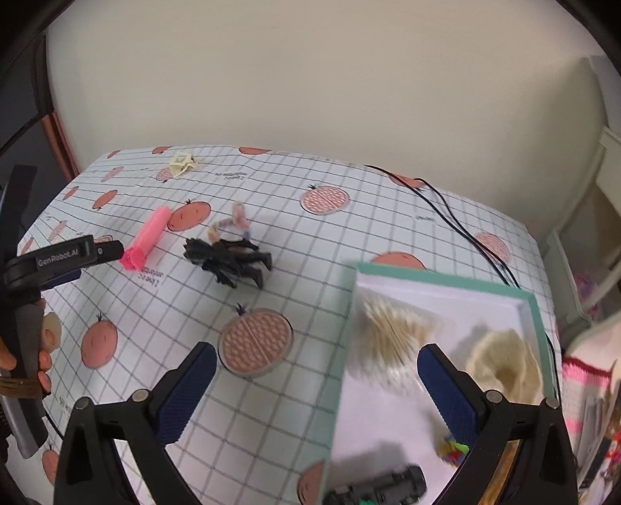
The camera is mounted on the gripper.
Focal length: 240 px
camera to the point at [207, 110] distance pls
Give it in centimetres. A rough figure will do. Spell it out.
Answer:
Forty-six centimetres.
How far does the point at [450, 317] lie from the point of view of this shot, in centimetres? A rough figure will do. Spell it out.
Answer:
Twenty-one centimetres.
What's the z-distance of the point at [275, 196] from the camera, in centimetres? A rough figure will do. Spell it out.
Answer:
Thirty-four centimetres.
